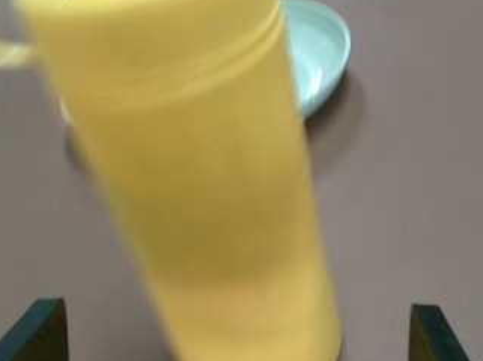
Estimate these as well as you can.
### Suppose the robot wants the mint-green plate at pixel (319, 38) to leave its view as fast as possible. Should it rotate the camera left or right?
Left

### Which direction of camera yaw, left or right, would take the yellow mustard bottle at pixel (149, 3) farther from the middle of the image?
Right

